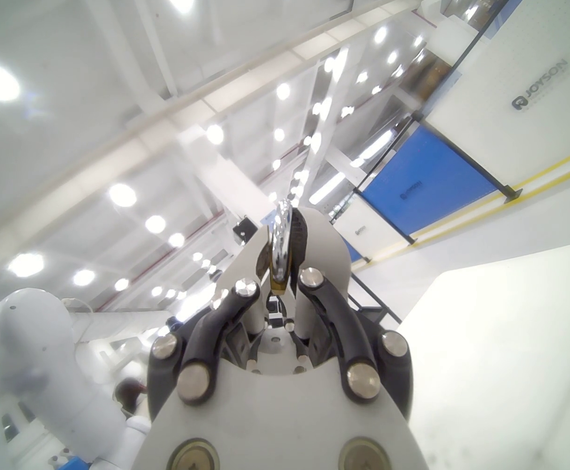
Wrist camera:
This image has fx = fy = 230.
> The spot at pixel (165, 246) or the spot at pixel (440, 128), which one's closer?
spot at pixel (440, 128)
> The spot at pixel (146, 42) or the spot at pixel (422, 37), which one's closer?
spot at pixel (146, 42)
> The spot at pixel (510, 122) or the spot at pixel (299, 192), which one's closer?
spot at pixel (510, 122)
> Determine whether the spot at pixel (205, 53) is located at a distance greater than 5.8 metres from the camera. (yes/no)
No
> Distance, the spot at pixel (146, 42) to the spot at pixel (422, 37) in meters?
5.48
